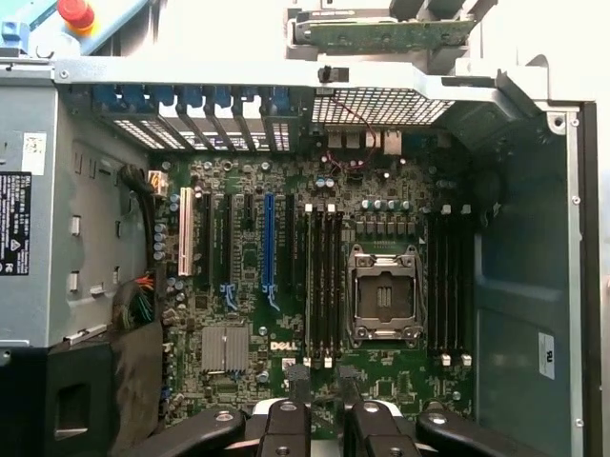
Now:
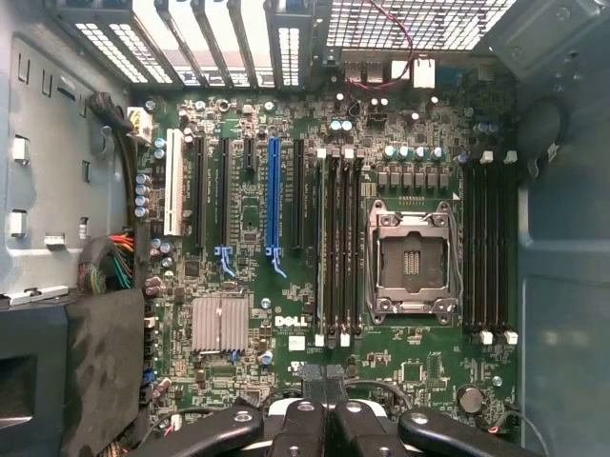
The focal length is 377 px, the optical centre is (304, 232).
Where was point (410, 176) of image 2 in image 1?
[383, 225]
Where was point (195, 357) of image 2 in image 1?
[204, 376]
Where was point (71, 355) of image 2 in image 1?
[114, 381]
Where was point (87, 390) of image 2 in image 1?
[123, 407]
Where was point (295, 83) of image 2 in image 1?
[287, 148]
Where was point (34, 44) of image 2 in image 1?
[85, 142]
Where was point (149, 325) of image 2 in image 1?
[165, 349]
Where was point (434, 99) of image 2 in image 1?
[402, 161]
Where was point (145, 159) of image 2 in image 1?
[161, 210]
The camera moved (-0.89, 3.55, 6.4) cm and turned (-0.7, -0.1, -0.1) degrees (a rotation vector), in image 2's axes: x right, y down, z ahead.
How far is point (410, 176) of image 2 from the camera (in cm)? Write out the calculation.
In image 1: (383, 225)
Lens distortion: small
Corrected for the turn = (383, 225) rotated by (0.7, 0.1, 0.1) degrees = (384, 221)
Parallax in y = 221 - 176 = 45 px
Pixels from centre = 221 - 232 = -11 px
Depth = (focal length × move down - pixels from centre × move ahead) / parallax = (377 × 3.55 - (-11) × 6.4) / 45 = (1338.35 - (-70.4)) / 45 = 1408.75 / 45 = 31.3 cm
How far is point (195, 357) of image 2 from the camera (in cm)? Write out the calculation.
In image 1: (204, 376)
Lens distortion: small
Corrected for the turn = (204, 376) rotated by (0.7, 0.1, 0.1) degrees = (205, 371)
Parallax in y = 371 - 357 = 14 px
Pixels from centre = 371 - 232 = 139 px
Depth = (focal length × move down - pixels from centre × move ahead) / parallax = (377 × 3.55 - 139 × 6.4) / 14 = (1338.35 - 889.6) / 14 = 448.75 / 14 = 32.1 cm
